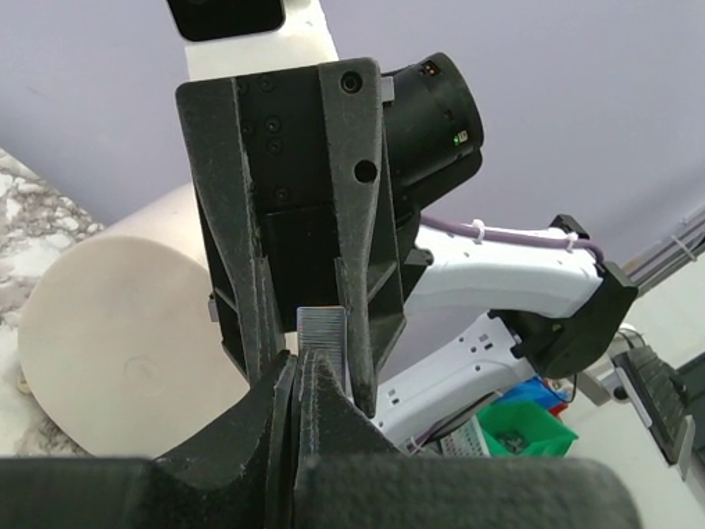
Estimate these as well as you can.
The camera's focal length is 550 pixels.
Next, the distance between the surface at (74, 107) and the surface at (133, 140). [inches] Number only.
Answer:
3.4
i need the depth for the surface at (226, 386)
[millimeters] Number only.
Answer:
427
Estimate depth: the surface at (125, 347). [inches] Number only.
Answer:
16.7
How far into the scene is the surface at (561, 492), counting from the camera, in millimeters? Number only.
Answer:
32
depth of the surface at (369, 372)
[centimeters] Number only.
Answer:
15.0
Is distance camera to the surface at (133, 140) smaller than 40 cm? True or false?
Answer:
false
